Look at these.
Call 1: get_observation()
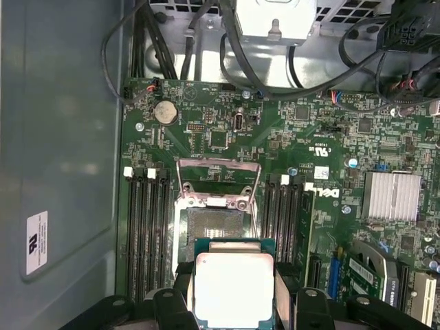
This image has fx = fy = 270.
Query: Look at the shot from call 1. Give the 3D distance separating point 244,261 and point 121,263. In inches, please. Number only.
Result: 6.5
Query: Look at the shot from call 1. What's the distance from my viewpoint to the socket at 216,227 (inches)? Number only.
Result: 9.9
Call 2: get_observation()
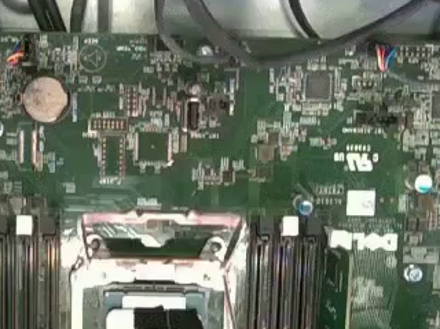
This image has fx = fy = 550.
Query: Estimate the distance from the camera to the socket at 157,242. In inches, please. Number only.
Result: 10.0
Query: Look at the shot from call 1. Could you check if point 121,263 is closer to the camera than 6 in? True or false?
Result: false
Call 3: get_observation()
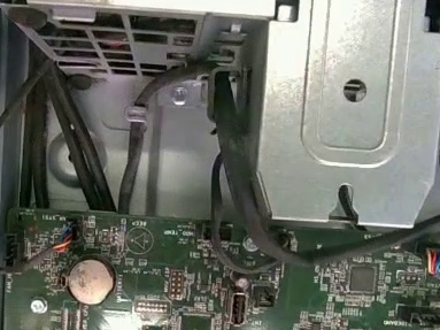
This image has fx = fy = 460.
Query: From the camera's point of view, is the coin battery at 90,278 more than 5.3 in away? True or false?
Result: true
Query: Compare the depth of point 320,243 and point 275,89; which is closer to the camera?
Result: point 275,89
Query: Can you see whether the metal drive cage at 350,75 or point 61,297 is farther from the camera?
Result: point 61,297
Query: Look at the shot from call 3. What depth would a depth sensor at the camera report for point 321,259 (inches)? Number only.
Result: 7.9
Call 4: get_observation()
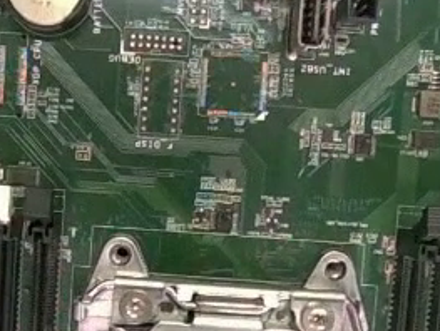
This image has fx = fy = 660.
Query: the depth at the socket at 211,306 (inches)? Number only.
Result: 6.7
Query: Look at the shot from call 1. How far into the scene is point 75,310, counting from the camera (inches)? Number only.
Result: 7.8
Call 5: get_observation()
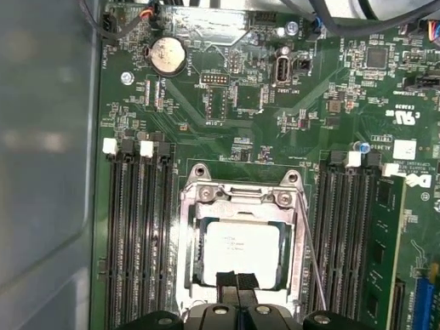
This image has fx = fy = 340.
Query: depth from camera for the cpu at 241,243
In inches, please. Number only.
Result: 8.0
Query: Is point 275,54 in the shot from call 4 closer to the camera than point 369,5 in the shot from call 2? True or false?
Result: true
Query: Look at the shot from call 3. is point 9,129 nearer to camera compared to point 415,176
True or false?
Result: false
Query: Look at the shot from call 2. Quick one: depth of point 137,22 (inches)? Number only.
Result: 10.0
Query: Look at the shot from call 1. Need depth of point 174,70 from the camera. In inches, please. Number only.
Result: 10.3
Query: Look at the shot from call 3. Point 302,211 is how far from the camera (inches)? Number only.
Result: 5.0
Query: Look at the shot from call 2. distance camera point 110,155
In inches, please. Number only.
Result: 9.8
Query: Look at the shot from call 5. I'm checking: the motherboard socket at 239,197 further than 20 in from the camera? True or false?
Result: false
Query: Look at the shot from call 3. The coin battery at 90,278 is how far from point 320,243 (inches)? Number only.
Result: 4.2
